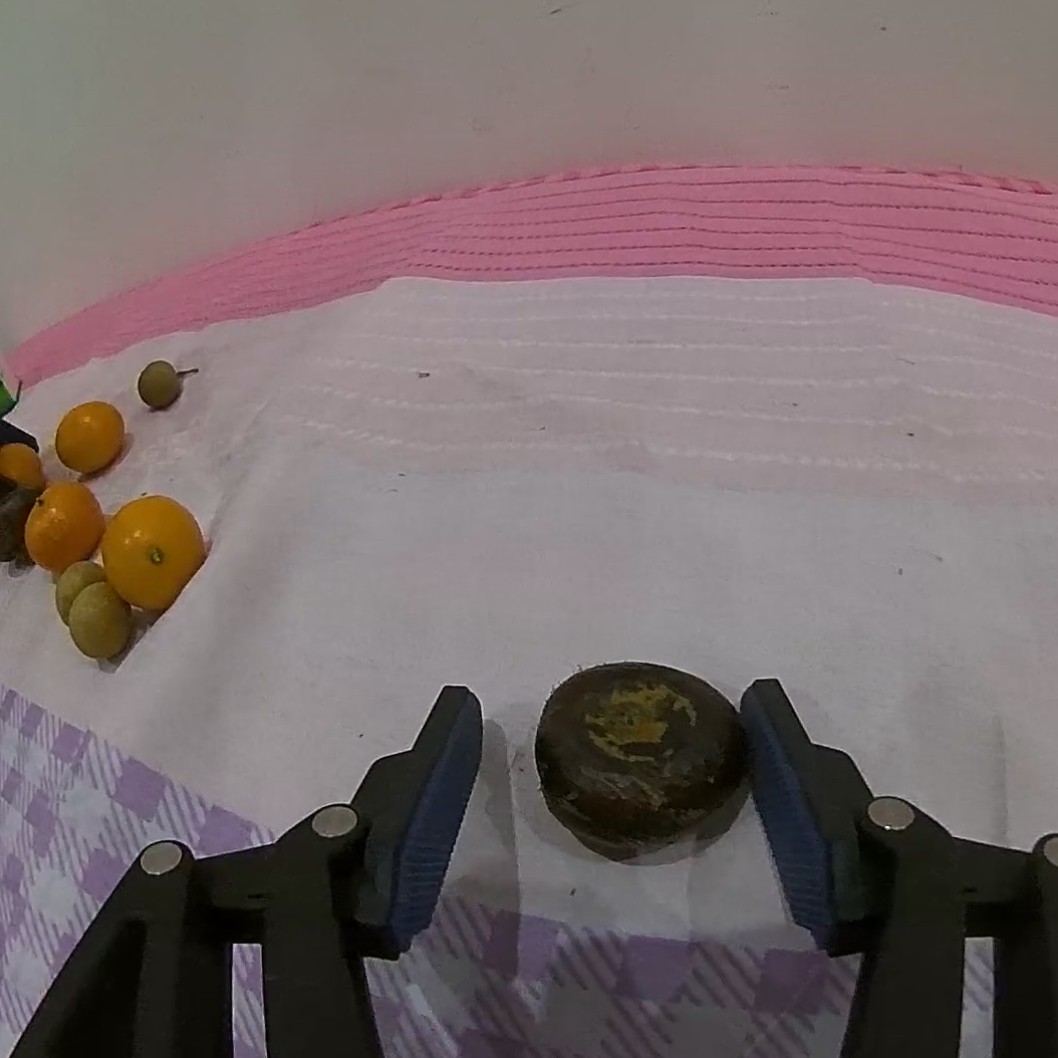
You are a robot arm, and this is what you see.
Which direction, right or left, would a robot push the dark fruit at (638,749) to get it to the orange at (153,545)?
left
Toward the small greenish-brown fruit at (97,618): must the dark fruit at (638,749) shift left or right in the frame?
left
In the photo, compared with the dark fruit at (638,749), is the orange at (153,545) down or up?
up
From this view, does the dark fruit at (638,749) appear narrower than 1.8 cm? True or false?
false
